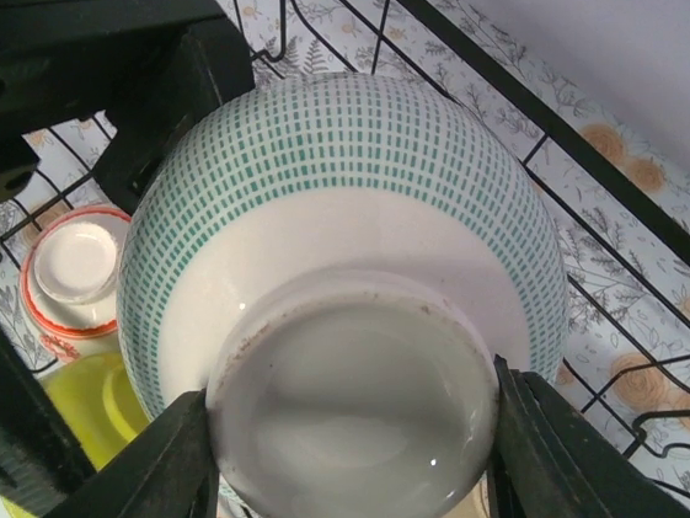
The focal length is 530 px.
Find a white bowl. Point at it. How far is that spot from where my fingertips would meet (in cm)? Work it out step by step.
Where the fingertips would meet: at (341, 420), depth ~ 9.5 cm
White bowl: at (341, 172), depth ~ 9.5 cm
Ahead = object depth - fingertip depth = 9.5 - 9.5 = 0.0 cm
Right of the fingertips ~ 0.0 cm
Down from the fingertips ~ -4.5 cm
Total distance = sqrt(ahead**2 + right**2 + down**2) = sqrt(0.0**2 + 0.0**2 + (-4.5)**2) = 4.5 cm
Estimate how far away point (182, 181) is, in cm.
10.4
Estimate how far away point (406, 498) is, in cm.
8.7
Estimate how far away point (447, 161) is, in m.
0.099
